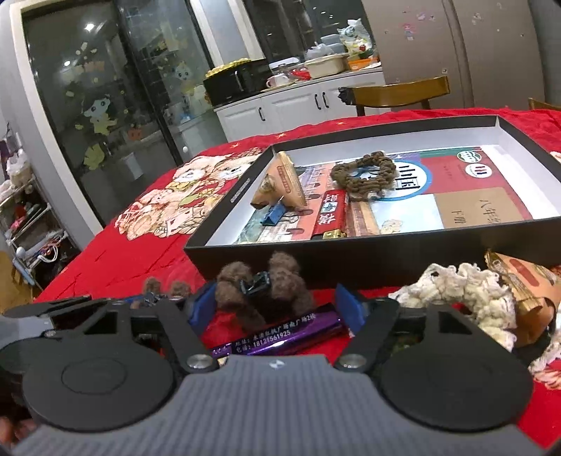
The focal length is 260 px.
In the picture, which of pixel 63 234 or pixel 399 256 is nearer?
pixel 399 256

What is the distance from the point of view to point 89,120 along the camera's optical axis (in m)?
1.200

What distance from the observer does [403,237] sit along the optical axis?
125mm

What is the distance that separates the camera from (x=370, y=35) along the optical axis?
1380mm

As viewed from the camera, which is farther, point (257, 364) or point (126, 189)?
point (126, 189)

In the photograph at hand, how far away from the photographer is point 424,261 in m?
0.129

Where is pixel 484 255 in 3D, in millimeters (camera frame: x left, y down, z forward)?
(-115, 18, 112)

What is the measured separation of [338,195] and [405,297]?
0.429 feet

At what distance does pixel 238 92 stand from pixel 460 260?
78.62 inches

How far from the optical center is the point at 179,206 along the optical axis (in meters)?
0.383

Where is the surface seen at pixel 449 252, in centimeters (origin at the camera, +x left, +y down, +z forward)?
(-9.3, 1.6, 11.9)

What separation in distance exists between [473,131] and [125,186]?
175.7 centimetres

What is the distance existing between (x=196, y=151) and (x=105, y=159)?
812 millimetres

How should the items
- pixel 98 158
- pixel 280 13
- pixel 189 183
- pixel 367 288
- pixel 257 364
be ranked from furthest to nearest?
pixel 280 13 → pixel 98 158 → pixel 189 183 → pixel 367 288 → pixel 257 364

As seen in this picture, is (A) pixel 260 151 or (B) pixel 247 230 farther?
(A) pixel 260 151

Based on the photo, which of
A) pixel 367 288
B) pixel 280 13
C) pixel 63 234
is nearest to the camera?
pixel 367 288

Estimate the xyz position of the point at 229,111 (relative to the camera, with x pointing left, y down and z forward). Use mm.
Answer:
(388, -883, 1926)

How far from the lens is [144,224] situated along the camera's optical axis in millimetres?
380

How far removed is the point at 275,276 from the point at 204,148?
215.3 cm

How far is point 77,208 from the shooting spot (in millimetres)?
1104

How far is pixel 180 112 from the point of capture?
183.0cm

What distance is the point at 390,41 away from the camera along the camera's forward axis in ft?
3.020

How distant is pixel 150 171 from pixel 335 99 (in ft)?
4.422
